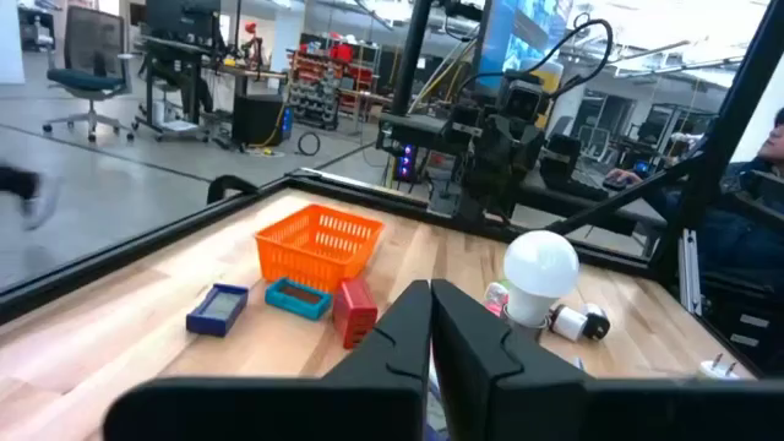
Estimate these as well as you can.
To put a marker next to the red block at [355, 311] on the side nearest the white bulb, should it go on the right or left of the red block at [355, 311] in the photo?
Answer:
Right.
After rotating the picture half a turn, is the red block at [355, 311] on the left or right of the white bulb?
Answer:
Right.
